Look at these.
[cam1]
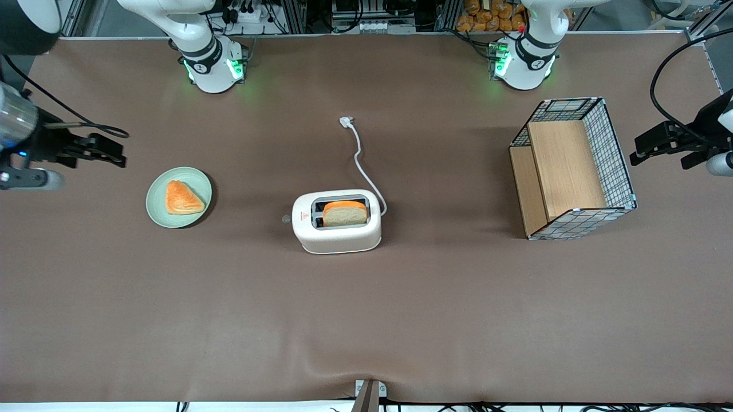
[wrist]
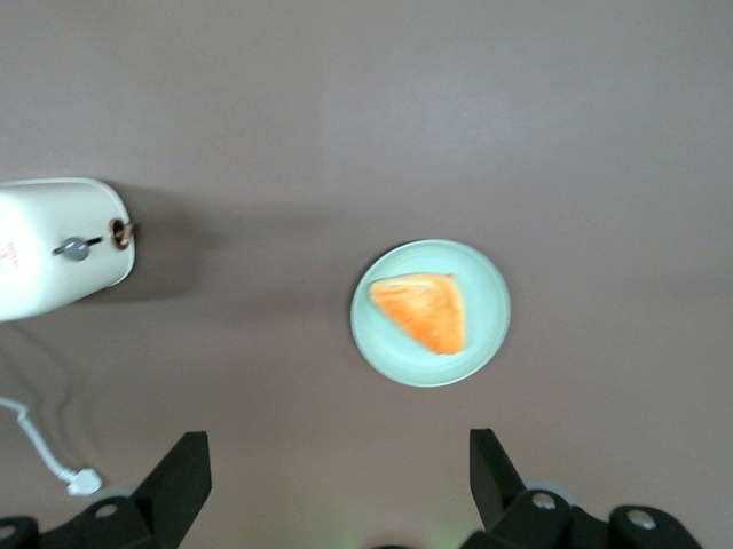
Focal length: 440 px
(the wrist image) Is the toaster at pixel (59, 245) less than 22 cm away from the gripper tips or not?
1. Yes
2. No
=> 2
